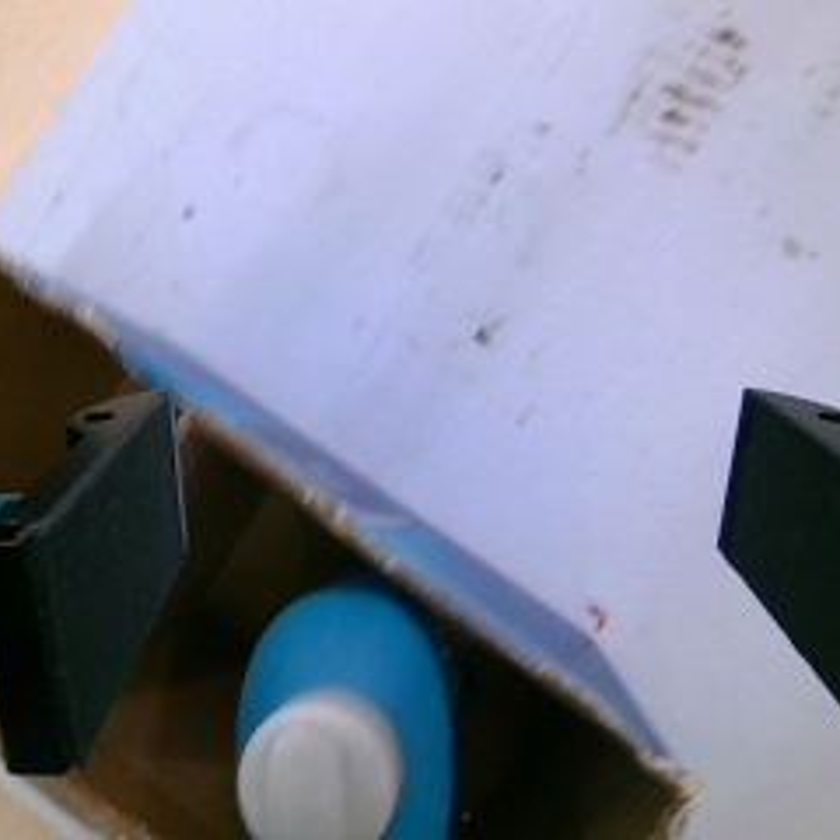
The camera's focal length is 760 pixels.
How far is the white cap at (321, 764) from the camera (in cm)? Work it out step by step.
Real span: about 3.1 cm
Edges: (243, 764), (400, 764)
Span in pixels = 400 - 243 = 157 px
Depth = focal length * real span / span in pixels = 760 * 3.1 / 157 = 15.0 cm
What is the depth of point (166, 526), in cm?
9.9
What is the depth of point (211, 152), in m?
0.37
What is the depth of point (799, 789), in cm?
32.2
